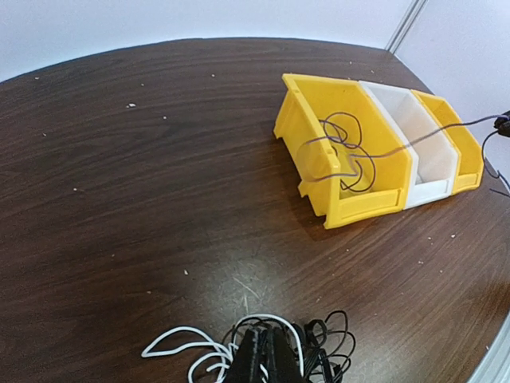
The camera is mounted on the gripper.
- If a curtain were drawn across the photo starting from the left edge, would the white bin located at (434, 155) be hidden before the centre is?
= no
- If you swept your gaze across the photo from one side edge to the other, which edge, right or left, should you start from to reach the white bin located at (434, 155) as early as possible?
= right
